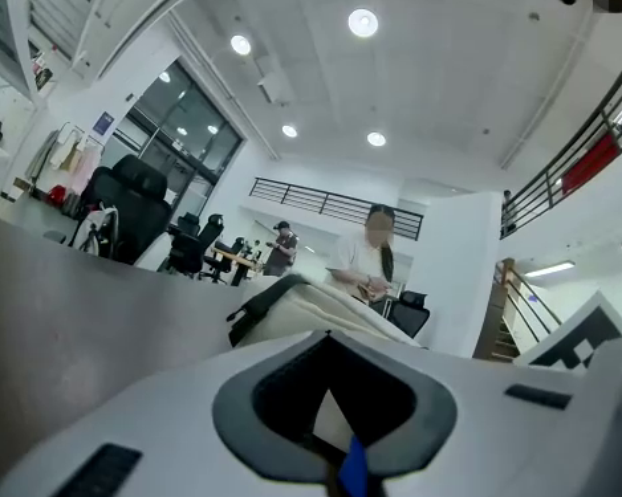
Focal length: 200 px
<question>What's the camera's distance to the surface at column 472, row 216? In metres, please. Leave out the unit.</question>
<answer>1.56</answer>
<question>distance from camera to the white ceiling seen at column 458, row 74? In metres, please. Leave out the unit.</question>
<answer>2.82</answer>
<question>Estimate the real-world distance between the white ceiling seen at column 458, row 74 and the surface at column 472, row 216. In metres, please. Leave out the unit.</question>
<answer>4.15</answer>
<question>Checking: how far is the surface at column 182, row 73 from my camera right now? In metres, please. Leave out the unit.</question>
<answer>3.71</answer>
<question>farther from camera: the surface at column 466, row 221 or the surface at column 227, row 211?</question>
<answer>surface at column 227, row 211</answer>
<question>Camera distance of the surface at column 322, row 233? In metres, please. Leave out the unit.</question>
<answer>6.39</answer>
